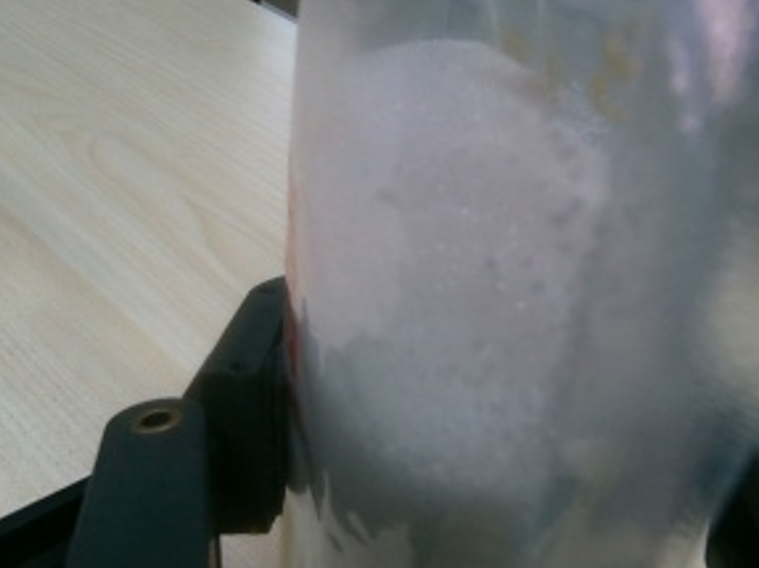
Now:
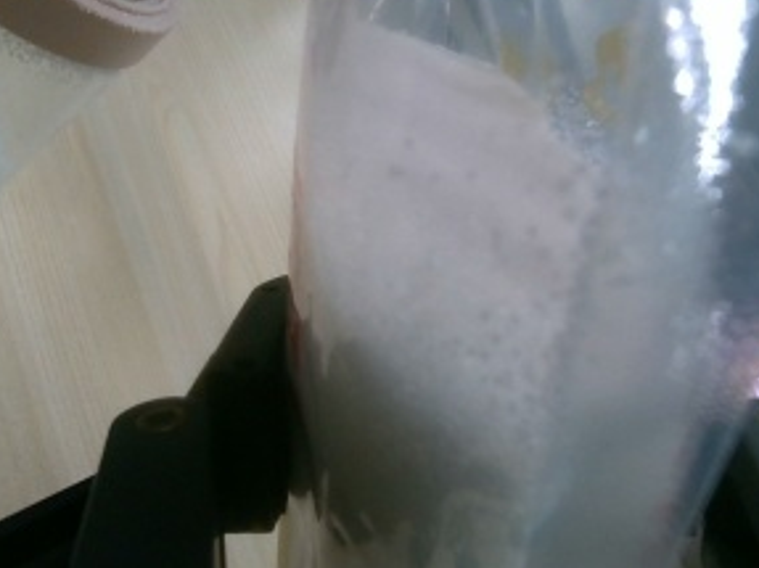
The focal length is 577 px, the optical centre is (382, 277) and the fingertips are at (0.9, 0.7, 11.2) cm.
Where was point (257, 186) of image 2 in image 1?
[240, 167]
